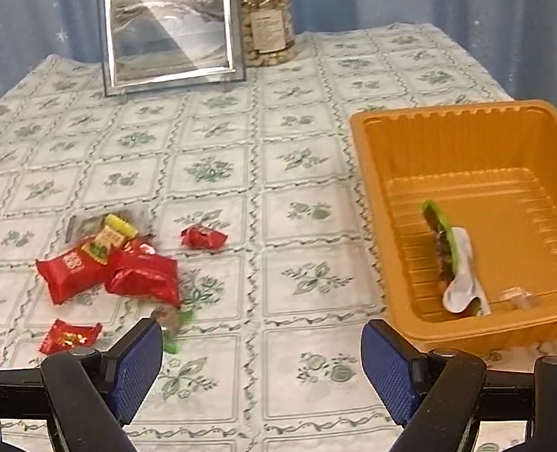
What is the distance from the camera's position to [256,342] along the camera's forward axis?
1.134 feet

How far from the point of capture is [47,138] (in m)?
0.63

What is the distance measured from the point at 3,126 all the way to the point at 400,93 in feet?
1.98

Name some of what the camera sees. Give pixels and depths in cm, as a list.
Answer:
- green snack [437, 229]: 36.9 cm
- tray [497, 149]: 46.2 cm
- white wrapper [464, 276]: 33.3 cm

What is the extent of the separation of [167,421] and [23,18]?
2.913ft

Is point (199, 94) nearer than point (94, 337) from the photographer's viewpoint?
No

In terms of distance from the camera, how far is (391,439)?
0.903ft

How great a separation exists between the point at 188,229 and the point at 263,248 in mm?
69

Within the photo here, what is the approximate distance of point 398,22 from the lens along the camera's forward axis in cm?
86.5

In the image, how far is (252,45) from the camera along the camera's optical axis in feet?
2.42

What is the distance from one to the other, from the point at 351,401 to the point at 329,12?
812 mm

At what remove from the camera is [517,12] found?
0.91m

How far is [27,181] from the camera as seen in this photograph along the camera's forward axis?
55.6 centimetres

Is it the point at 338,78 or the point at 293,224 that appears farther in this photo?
the point at 338,78

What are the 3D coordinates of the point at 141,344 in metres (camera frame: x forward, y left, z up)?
(0.109, 0.031, -0.027)

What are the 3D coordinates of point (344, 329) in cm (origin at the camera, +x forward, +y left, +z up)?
(34.6, -4.6, -7.3)

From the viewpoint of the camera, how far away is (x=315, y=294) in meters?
0.38

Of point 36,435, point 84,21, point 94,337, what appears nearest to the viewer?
point 36,435
